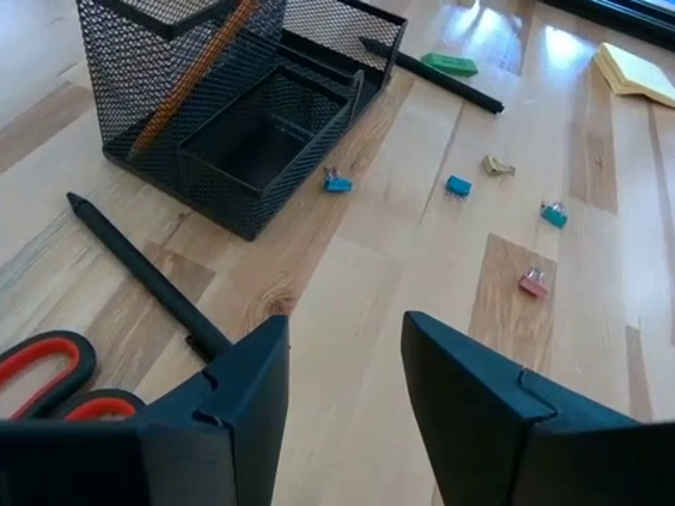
The black pen at x=142, y=274 — depth?
Answer: 21.1 centimetres
What depth does the camera see the point at x=429, y=239 at?
Answer: 28.1 centimetres
Who is nearer to the camera, the point at x=505, y=121 or the point at x=339, y=253?
Answer: the point at x=339, y=253
camera to the point at x=405, y=270 distance pls
Answer: 26.2 centimetres
If I'm looking through this camera, how far away is the point at x=208, y=283?
Answer: 22.5 centimetres
